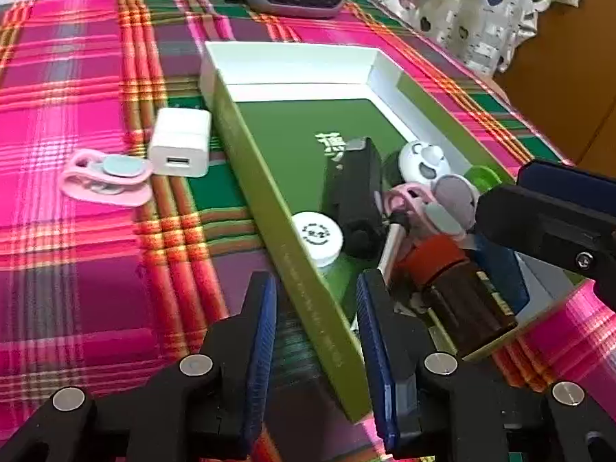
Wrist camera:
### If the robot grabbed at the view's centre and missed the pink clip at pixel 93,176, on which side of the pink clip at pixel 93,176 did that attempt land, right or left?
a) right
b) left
a

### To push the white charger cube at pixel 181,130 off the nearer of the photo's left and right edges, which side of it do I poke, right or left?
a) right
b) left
a

